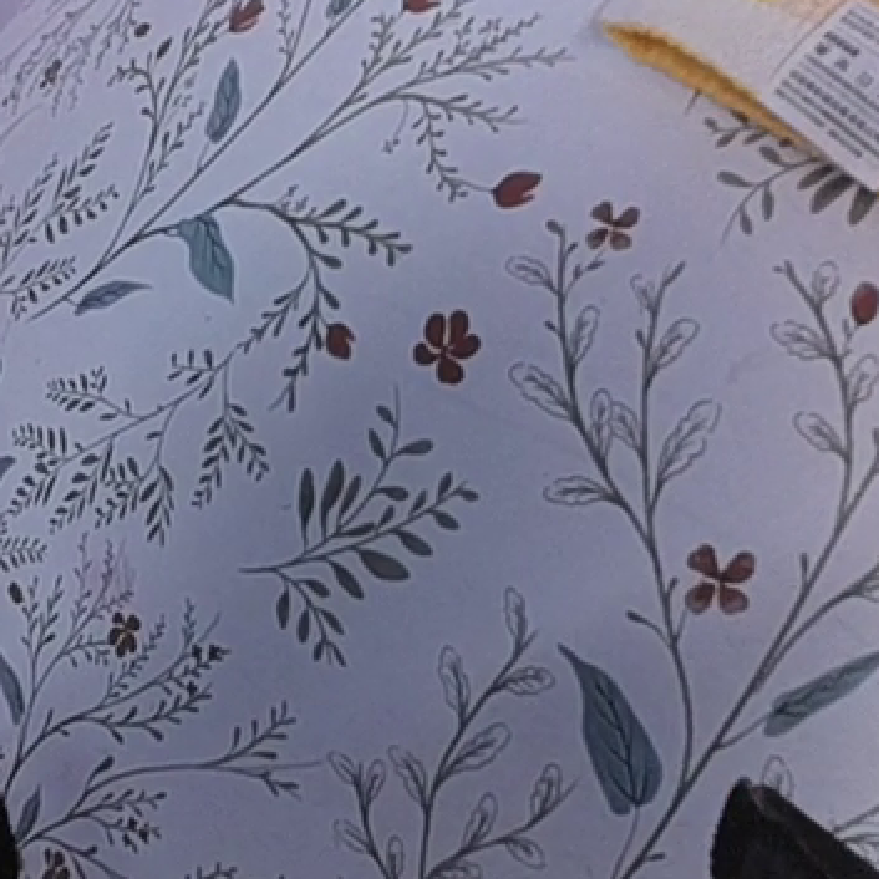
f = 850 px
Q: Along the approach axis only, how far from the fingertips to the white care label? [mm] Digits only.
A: 81
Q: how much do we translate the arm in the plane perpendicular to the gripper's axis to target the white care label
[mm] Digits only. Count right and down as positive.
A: [91, -85]
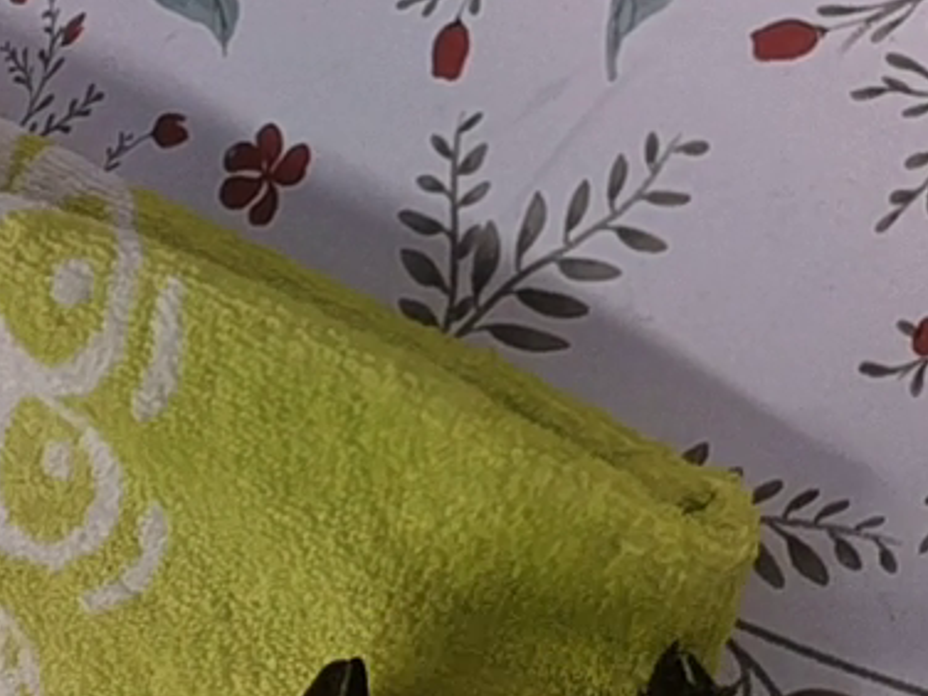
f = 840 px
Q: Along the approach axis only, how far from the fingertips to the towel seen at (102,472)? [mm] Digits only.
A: 29
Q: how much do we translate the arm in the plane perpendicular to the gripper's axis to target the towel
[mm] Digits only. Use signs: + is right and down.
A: [-61, -9]
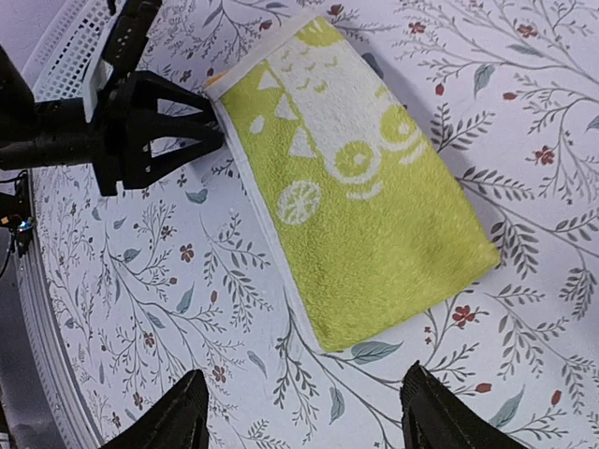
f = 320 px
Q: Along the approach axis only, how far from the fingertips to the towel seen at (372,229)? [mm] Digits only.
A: 104
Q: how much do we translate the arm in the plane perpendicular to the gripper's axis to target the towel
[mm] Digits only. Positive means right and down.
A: [42, -4]
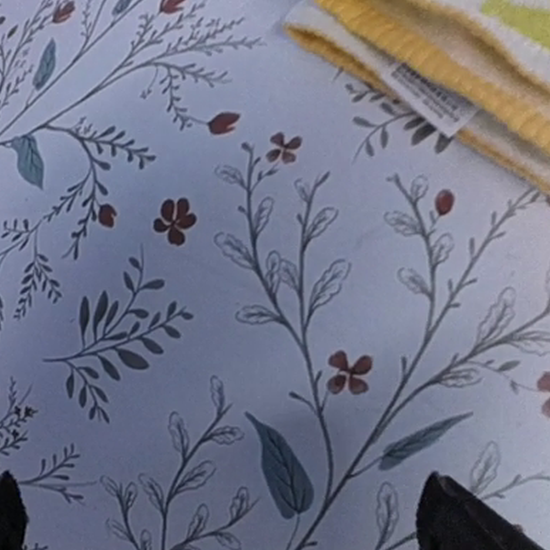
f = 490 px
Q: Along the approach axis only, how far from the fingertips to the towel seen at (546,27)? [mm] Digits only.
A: 67
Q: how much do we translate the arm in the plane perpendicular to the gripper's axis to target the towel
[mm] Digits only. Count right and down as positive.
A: [96, -103]
